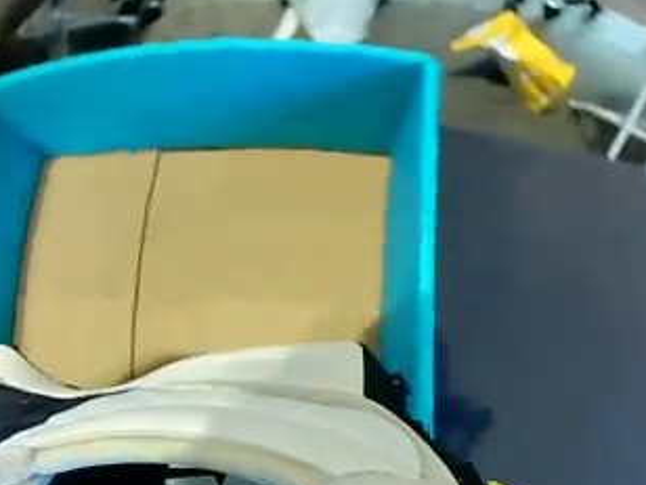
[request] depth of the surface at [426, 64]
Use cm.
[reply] 25.3 cm
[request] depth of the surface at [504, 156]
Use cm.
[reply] 39.5 cm
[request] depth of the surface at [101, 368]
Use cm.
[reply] 33.9 cm
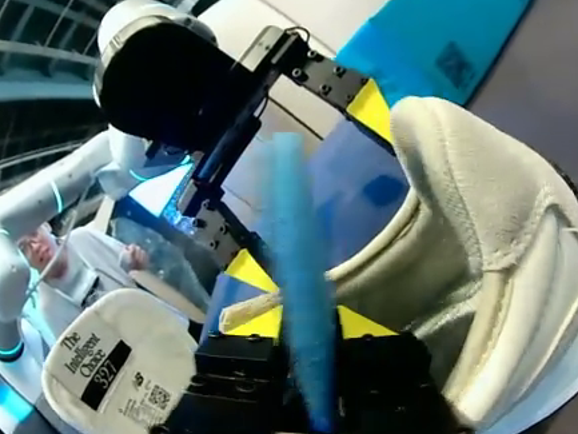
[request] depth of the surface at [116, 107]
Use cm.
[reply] 11.9 cm
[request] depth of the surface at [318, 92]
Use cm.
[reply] 12.9 cm
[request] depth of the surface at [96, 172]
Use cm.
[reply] 53.9 cm
